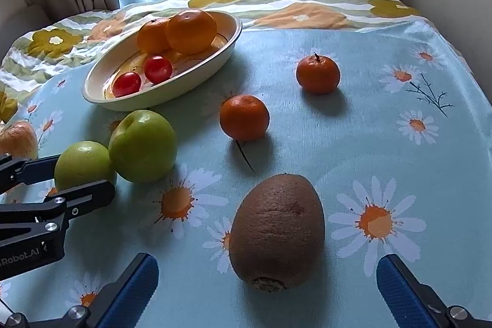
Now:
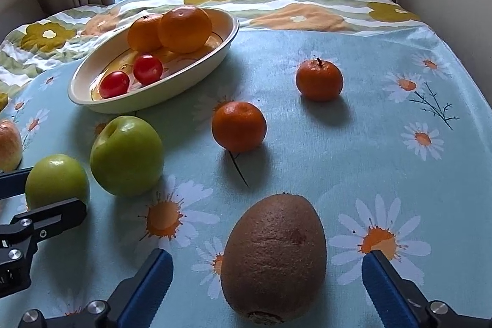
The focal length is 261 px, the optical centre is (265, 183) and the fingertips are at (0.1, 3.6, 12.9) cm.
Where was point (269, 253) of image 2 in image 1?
[271, 222]
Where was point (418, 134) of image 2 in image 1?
[413, 121]
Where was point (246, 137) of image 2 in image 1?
[251, 127]
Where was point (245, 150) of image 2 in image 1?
[250, 139]
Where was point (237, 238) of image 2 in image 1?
[243, 211]
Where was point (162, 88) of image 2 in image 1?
[171, 86]
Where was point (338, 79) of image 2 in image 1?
[335, 72]
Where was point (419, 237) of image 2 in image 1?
[414, 214]
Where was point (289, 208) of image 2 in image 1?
[290, 184]
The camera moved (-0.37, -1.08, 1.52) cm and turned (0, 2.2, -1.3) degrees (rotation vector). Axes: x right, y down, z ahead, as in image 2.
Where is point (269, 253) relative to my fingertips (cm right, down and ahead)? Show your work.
Same point in image 1: (271, 222)
Lens distortion: small
Without the rotation = (271, 222) rotated by (0, -2.2, 1.3) degrees = (260, 222)
Disparity in y = 222 - 253 = -31 px
Pixels from centre = 222 - 183 = 39 px
Depth = (focal length × move down - pixels from centre × move ahead) / disparity = (261 × (-1.08) - 39 × 1.52) / (-31) = (-281.88 - 59.28) / (-31) = -341.16 / (-31) = 11.0 cm
Right of the camera = (x - centre x) × depth / focal length = (269 - 265) × 11.0 / 261 = 0.2 cm
Down from the camera = (y - centre y) × depth / focal length = (253 - 183) × 11.0 / 261 = 3.0 cm
From the fingertips = (right, down, depth) - fingertips = (0.2, 3.0, 11.0) - (0.1, 3.6, 12.9) = (0.1, -0.6, -1.9) cm
Is that point where the fingertips would close? maybe
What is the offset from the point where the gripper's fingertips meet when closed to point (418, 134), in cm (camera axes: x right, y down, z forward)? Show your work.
Same point in image 1: (413, 121)
Lens distortion: significant, but it mostly cancels in the depth
Without the rotation = (413, 121) rotated by (0, -2.2, 1.3) degrees = (401, 125)
Disparity in x = 401 - 418 = -17 px
Pixels from centre = 401 - 265 = 136 px
Depth = (focal length × move right - pixels from centre × move ahead) / disparity = (261 × (-0.37) - 136 × 1.52) / (-17) = (-96.57 - 206.72) / (-17) = -303.29 / (-17) = 17.8 cm
Right of the camera ≈ 12.1 cm
Down from the camera ≈ -3.9 cm
From the fingertips = (right, down, depth) - fingertips = (12.1, -3.9, 17.8) - (0.1, 3.6, 12.9) = (12.0, -7.5, 4.9) cm
Is that point where the fingertips would close? no
